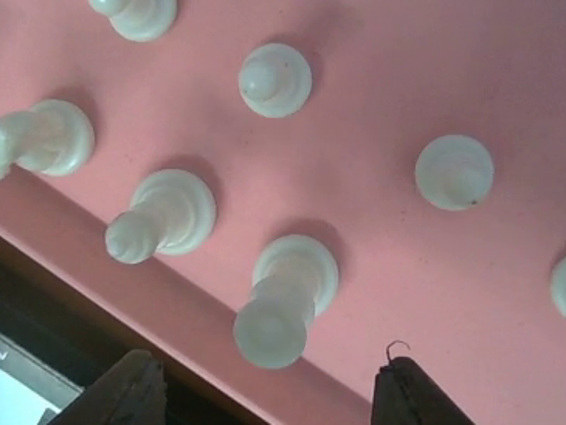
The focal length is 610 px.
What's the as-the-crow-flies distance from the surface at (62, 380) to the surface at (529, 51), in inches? Looks like 4.9in.
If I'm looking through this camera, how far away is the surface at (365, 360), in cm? The surface at (365, 360) sits about 14.2cm away.
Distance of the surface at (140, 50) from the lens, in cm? Maybe 13.6cm.
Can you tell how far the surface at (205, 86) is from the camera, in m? Close to 0.135m.
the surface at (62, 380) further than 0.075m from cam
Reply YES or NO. YES.
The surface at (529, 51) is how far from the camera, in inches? It's about 4.9in away.
